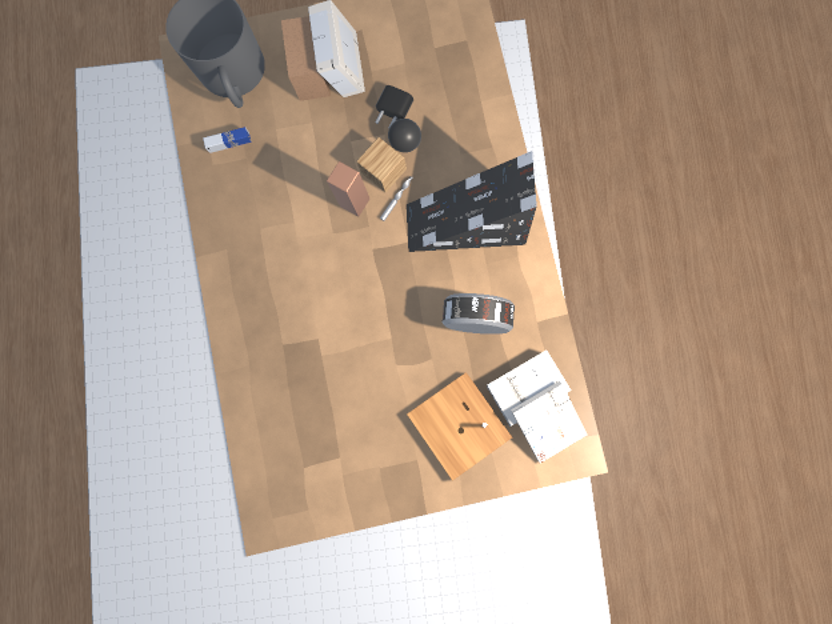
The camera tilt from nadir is 11 degrees.
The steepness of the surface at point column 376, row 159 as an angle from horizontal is 0 degrees.
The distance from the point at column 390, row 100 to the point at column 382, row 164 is 10 centimeters.
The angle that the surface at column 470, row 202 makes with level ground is 46 degrees.
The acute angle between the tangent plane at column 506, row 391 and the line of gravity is 90 degrees.
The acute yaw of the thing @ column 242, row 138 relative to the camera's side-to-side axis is 15 degrees.
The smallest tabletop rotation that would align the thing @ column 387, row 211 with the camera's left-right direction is 56 degrees.
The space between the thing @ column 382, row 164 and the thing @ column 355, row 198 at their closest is 2 centimeters.
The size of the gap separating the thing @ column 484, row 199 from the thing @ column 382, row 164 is 3 centimeters.
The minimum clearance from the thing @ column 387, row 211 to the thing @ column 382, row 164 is 1 centimeter.
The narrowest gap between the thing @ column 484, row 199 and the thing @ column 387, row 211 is 1 centimeter.
